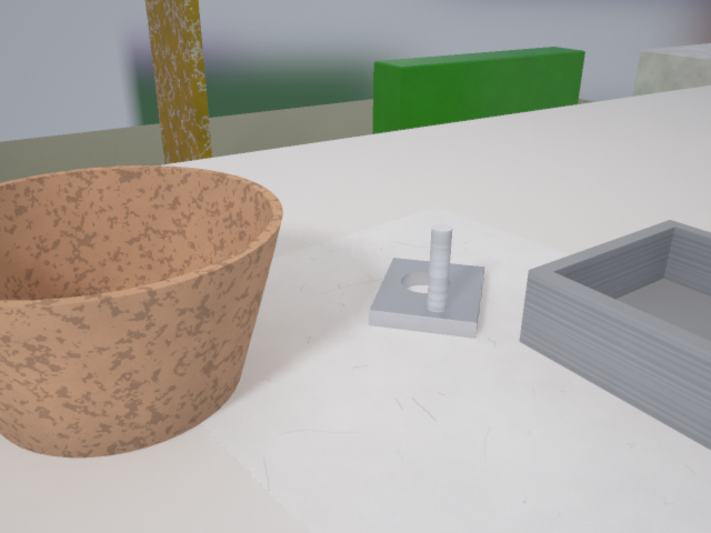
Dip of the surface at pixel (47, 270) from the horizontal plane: 74°
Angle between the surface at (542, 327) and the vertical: 0°
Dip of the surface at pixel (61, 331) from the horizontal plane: 75°
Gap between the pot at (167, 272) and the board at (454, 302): 6.6 centimeters
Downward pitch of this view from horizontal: 25°
